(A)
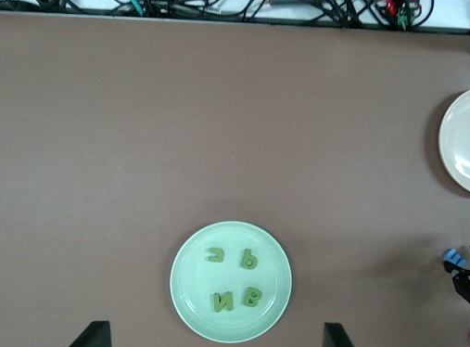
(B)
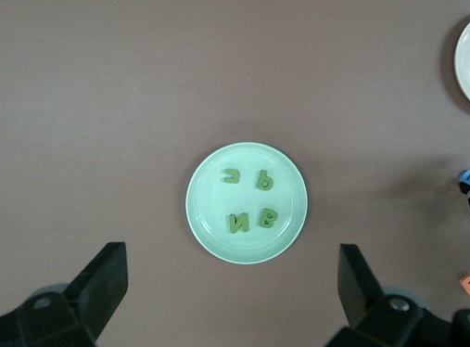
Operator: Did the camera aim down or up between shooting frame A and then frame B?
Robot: down
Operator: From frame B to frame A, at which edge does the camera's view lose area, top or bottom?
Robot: bottom
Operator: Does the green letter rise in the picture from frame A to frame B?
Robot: yes
